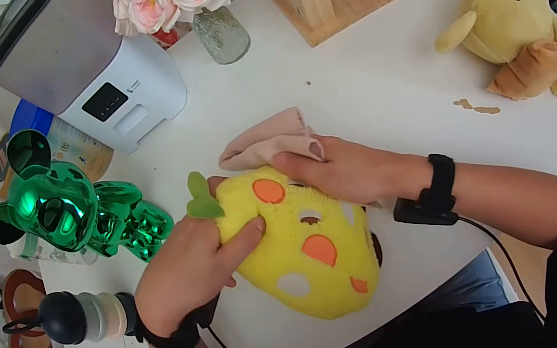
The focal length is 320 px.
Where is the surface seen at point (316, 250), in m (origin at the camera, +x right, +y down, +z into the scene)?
(0.032, 0.068, 0.271)

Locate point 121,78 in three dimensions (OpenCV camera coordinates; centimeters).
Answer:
(-22.6, -12.8, 39.2)

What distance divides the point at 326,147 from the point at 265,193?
0.076 meters

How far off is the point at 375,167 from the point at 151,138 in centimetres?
39.9

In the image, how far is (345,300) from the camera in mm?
274

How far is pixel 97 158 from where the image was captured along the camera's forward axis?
50.8 cm

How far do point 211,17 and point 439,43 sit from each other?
12.35 inches

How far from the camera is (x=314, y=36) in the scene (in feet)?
1.477

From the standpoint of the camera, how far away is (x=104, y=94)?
15.58 inches

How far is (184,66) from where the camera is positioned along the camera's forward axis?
535mm

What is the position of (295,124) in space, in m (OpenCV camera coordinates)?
(0.016, -0.049, 0.304)

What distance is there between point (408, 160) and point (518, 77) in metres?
0.189

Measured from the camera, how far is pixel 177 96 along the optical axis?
496mm

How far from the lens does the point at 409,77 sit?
1.303 ft

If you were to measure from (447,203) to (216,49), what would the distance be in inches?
15.67

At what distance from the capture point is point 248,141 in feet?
1.089

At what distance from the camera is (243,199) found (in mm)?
271
